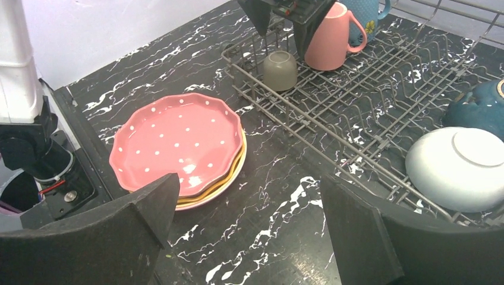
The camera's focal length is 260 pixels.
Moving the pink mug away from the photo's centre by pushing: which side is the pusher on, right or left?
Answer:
left
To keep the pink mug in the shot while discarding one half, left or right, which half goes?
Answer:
left
